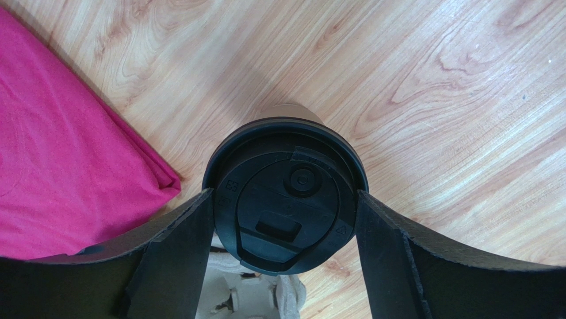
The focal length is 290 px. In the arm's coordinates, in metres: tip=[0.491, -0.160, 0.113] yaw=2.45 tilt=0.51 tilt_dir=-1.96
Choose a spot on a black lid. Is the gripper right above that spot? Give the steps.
Black lid: pixel (286, 196)
Spot straight below the gripper: (285, 198)
Error right in the picture ≈ 0.001 m
Error up in the picture ≈ 0.006 m
Picture right, in the arm's axes = (cos(yaw), sin(yaw)) = (cos(2.45), sin(2.45)) = (-0.770, 0.638)
Picture up, in the arm's axes = (-sin(yaw), cos(yaw)) = (-0.638, -0.770)
Move = error right × picture right + error up × picture up = 0.001 × (-0.770, 0.638) + 0.006 × (-0.638, -0.770) = (-0.005, -0.004) m
New position = tip + move = (0.491, -0.160) + (-0.005, -0.004) = (0.486, -0.164) m
Length of the move = √((-0.005)² + (-0.004)²) = 0.006 m
Lined up (within 0.02 m)? 0.006 < 0.02, so yes
